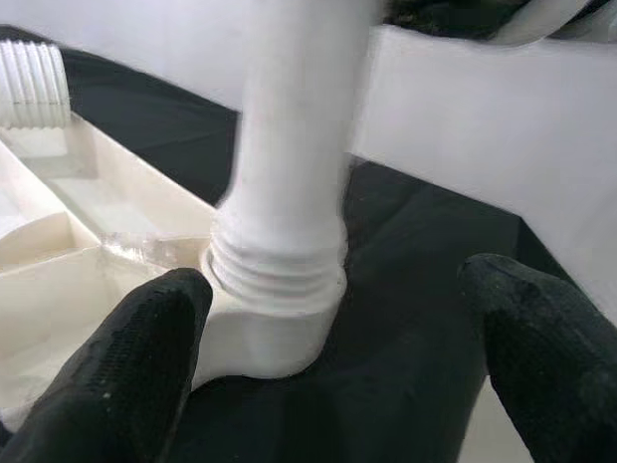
[request] The point at (8, 120) or the point at (288, 259): which one is farther away from the camera? Tell me briefly.
[reply] The point at (8, 120) sits farther back.
[request] The point at (487, 315) or the point at (272, 8): which one is farther away from the camera? Tell me briefly.
[reply] The point at (272, 8) sits farther back.
[request] The point at (310, 309) or the point at (513, 201): which one is farther away from the camera? Tell me briefly.
[reply] The point at (513, 201) sits farther back.
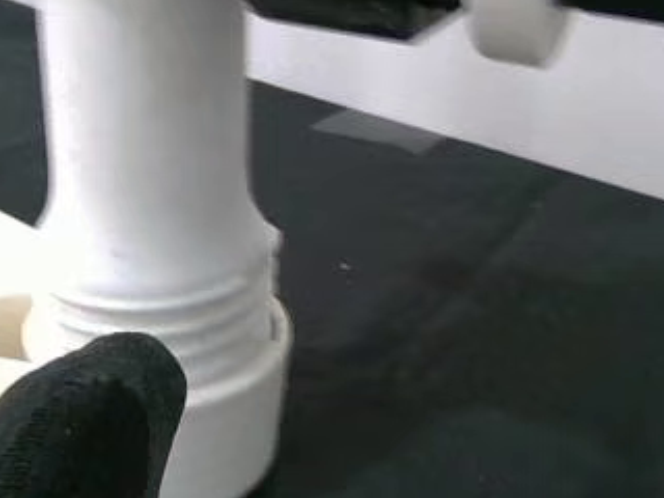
[request] The point at (52, 459) or the point at (146, 162): which one is farther away from the camera? Tell me briefly.
[reply] The point at (146, 162) sits farther back.
[request] The point at (424, 399) or the point at (650, 324): which one is farther away from the camera? Tell me briefly.
[reply] The point at (650, 324) sits farther back.
[request] The point at (621, 436) or the point at (46, 399): which one is farther away from the camera? Tell me briefly.
[reply] The point at (621, 436) sits farther back.
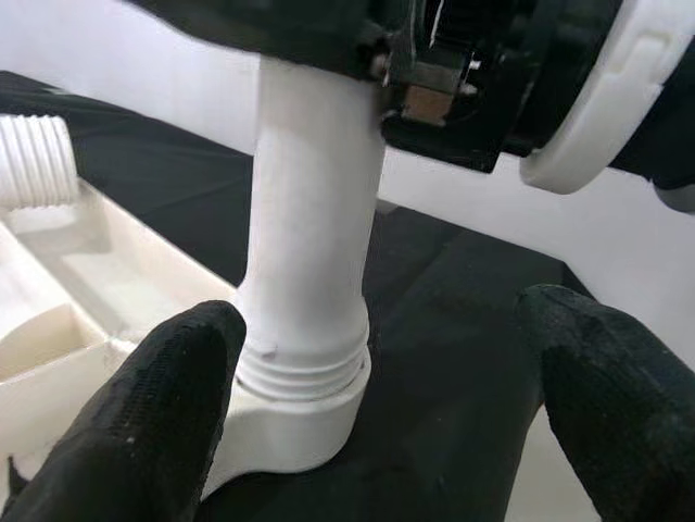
[request] The point at (126, 234) or the point at (497, 493): which one is farther away from the camera? Tell me briefly.
[reply] The point at (126, 234) sits farther back.
[request] The point at (74, 178) or the point at (589, 29): which one is farther away from the camera? Tell me briefly.
[reply] The point at (74, 178) sits farther back.
[request] The point at (447, 360) or the point at (265, 136): which one is farther away from the camera? Tell me briefly.
[reply] The point at (447, 360) sits farther back.
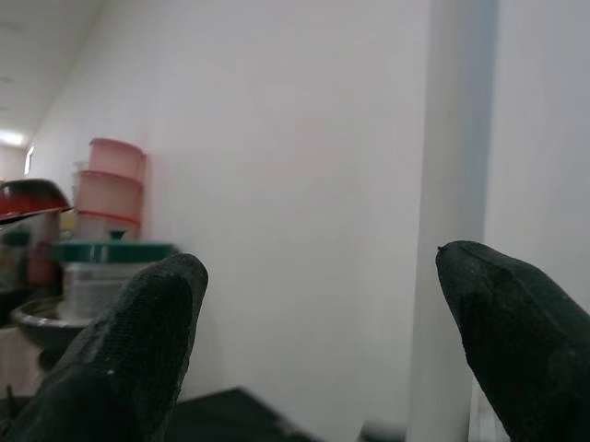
[request] The point at (292, 165) or the point at (524, 402): which one is farther away from the camera? Tell me briefly.
[reply] The point at (292, 165) sits farther back.
[request] The point at (90, 343) or the point at (503, 20): which one is farther away from the camera? Tell me briefly.
[reply] The point at (503, 20) sits farther back.
[request] The point at (498, 372) or the point at (300, 172): which one is farther away from the camera? Tell me briefly.
[reply] The point at (300, 172) sits farther back.
